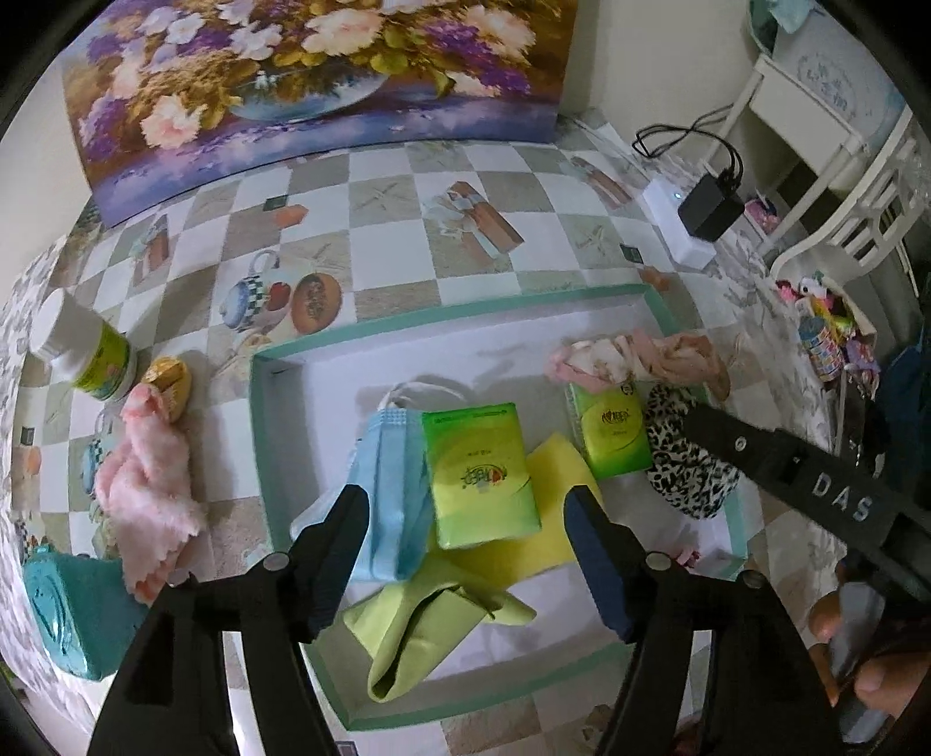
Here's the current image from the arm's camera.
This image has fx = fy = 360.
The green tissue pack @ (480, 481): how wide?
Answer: 1.7 in
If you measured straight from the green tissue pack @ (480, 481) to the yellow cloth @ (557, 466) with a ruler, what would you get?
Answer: 2.1 in
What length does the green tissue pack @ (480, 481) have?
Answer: 2.4 in
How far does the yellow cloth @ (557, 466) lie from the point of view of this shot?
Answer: 7.3 in
